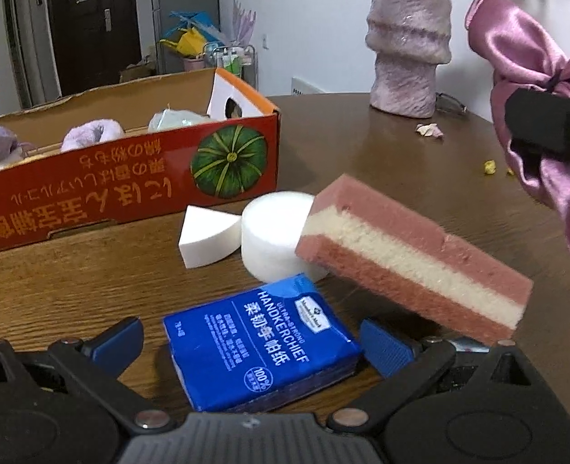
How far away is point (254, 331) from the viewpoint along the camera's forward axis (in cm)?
14.2

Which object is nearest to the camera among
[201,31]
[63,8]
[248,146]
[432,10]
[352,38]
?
[248,146]

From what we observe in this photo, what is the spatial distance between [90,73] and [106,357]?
15.939 ft

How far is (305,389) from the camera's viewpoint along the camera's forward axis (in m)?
0.134

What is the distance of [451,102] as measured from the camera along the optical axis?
1.736 ft

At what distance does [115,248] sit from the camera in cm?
22.2

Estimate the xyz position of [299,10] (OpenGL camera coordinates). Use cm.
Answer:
(7.9, 91.3, -119.0)

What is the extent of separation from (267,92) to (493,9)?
181.6cm

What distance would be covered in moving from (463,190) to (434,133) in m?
0.141

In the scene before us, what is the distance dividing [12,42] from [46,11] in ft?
3.972

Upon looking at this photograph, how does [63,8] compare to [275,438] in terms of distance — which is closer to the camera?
[275,438]

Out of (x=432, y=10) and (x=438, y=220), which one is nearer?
(x=438, y=220)

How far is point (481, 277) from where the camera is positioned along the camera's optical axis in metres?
0.116

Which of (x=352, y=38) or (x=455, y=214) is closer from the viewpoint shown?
(x=455, y=214)

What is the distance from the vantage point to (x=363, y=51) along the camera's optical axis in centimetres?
90.2

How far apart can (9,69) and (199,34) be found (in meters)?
1.930

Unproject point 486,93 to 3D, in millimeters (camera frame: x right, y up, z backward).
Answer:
(397, 265, -536)

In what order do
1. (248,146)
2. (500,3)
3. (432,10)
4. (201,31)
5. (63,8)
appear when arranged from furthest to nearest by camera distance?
(63,8), (201,31), (432,10), (248,146), (500,3)

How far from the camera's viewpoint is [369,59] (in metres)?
0.889

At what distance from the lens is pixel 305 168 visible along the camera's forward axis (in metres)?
0.326

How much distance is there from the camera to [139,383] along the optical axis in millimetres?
144

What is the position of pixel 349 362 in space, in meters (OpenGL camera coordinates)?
(0.029, -0.056, -0.138)

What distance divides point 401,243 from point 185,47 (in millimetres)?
2643
